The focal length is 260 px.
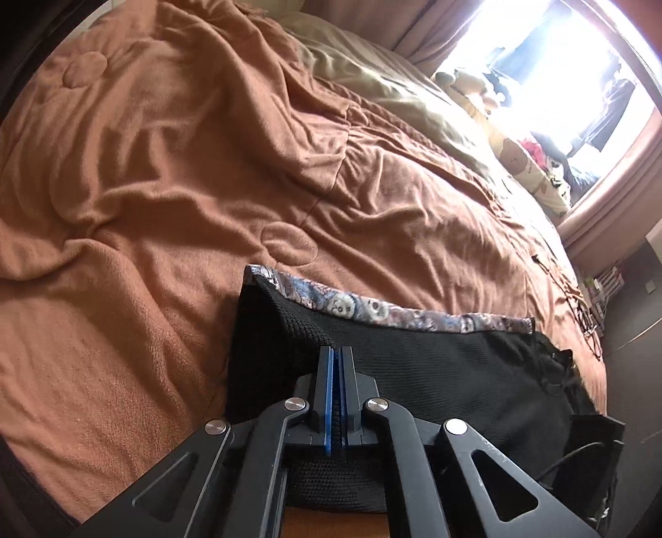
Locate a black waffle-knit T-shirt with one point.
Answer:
(435,373)

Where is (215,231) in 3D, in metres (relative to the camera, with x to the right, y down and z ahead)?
(-0.099, -0.046, 0.194)

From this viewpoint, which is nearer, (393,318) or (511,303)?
(393,318)

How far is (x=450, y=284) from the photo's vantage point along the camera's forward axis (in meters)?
0.296

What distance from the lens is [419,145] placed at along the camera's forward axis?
466 mm

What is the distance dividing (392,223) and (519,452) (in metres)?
0.320

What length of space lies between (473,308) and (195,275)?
318 mm

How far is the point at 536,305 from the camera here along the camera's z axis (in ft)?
1.179

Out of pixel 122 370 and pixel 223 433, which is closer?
pixel 223 433

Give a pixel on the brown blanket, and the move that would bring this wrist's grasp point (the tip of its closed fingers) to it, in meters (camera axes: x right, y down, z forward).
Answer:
(186,174), offset (-0.132, -0.136, 0.055)

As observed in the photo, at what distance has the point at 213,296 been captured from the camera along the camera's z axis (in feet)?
0.570

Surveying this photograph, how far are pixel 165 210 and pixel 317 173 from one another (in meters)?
0.160

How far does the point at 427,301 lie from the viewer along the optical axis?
0.272 meters

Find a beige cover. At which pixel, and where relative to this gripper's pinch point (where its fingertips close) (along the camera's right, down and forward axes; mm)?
(393, 91), offset (143, -493, 327)

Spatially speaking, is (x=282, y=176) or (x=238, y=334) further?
(x=282, y=176)

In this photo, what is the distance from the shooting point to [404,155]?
0.392 meters

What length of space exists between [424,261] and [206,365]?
24.8 centimetres

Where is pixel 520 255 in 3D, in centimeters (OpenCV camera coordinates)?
(40.2, -6.5, 43.5)

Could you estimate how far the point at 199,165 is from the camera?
19.3 cm

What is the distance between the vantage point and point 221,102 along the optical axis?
18.7cm
